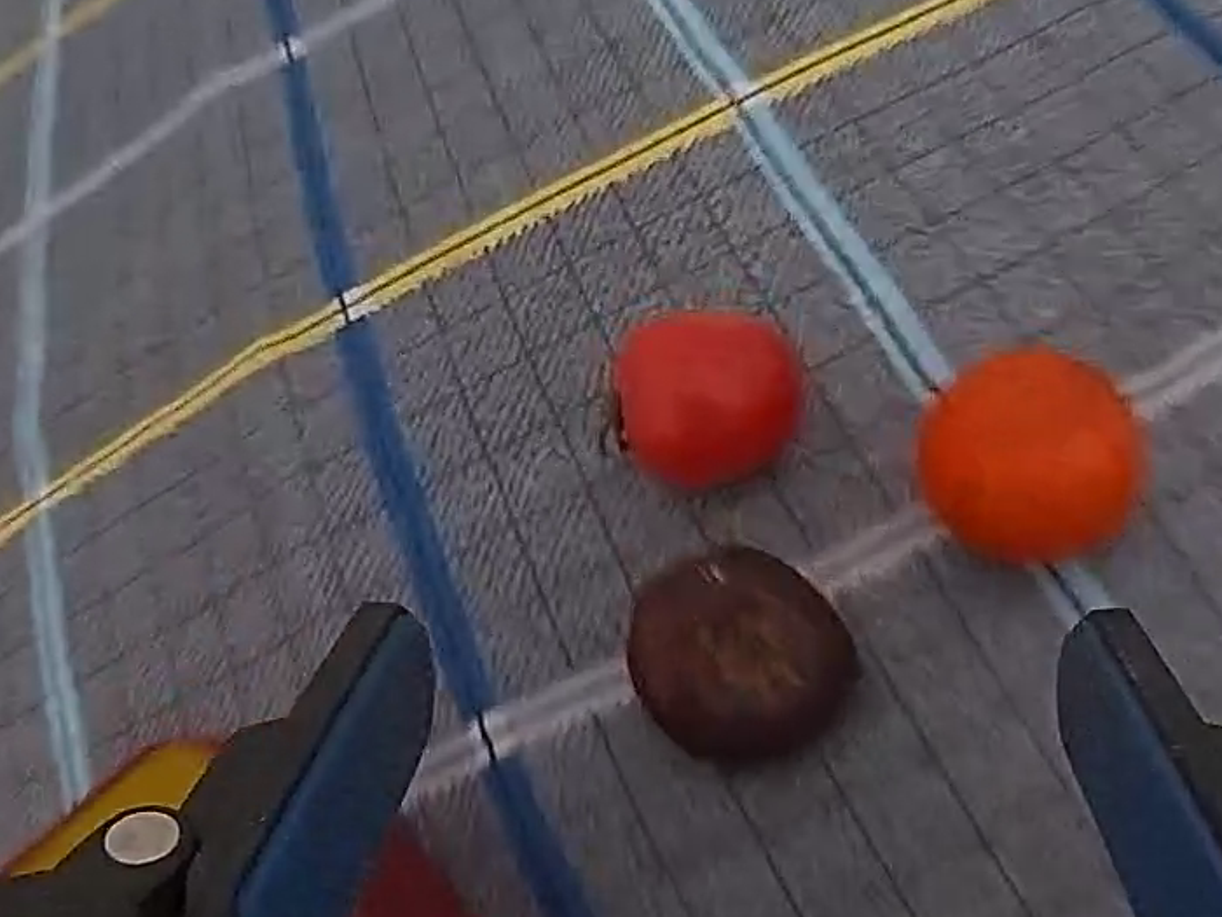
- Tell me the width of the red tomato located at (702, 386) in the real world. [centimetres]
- 3.3 centimetres
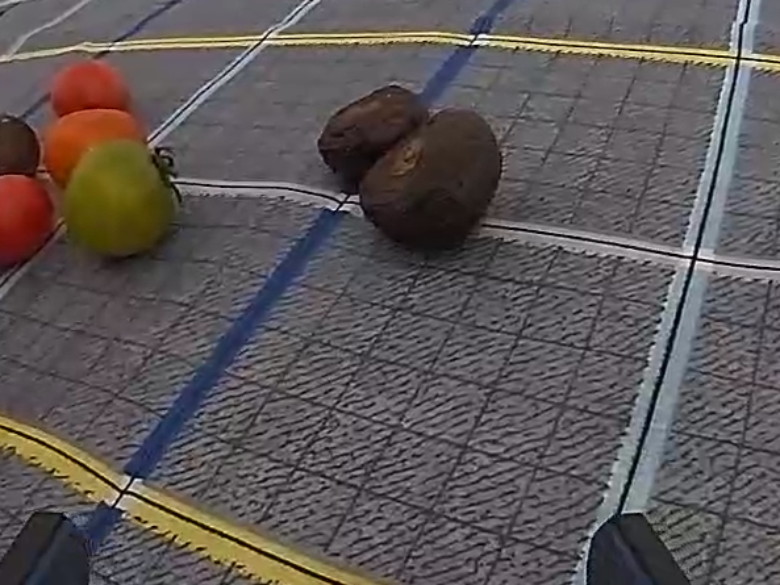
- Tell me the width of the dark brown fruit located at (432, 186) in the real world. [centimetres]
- 3.9 centimetres
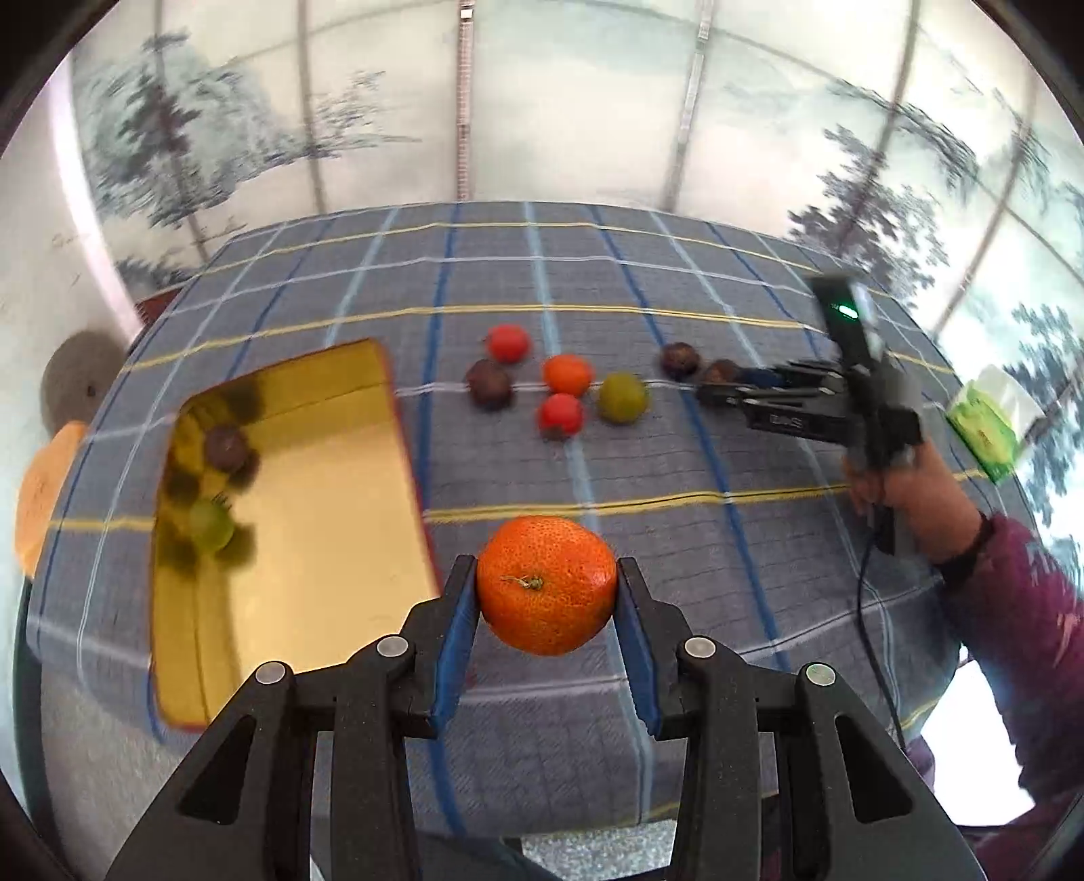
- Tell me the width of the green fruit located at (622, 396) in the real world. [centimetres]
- 3.6 centimetres
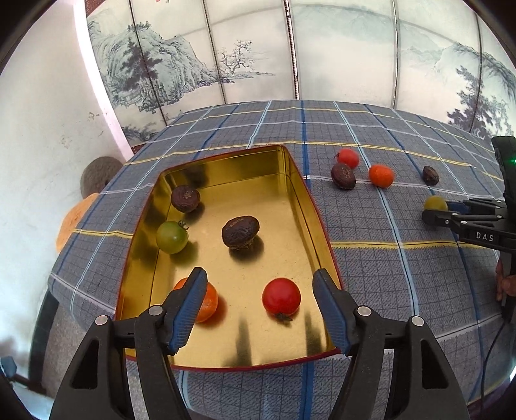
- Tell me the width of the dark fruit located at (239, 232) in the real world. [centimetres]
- 3.7 centimetres
